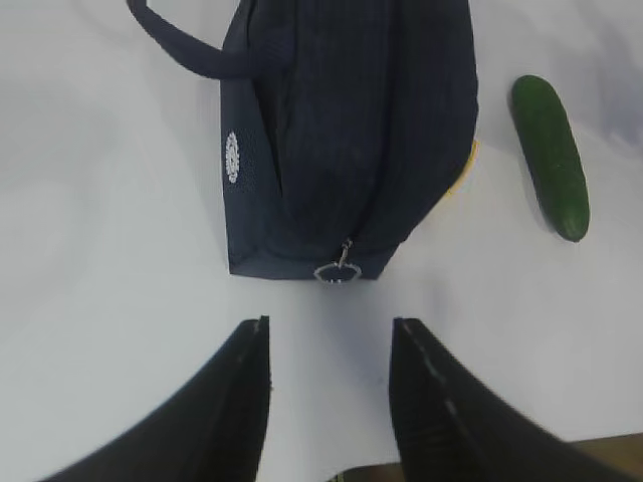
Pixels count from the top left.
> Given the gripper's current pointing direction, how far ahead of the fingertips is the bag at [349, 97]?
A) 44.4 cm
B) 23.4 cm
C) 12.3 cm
C)
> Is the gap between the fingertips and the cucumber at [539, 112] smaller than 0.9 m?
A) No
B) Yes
B)
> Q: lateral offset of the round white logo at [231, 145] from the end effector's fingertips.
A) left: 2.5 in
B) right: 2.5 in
A)
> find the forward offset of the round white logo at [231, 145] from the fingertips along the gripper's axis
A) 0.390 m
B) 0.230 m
B)
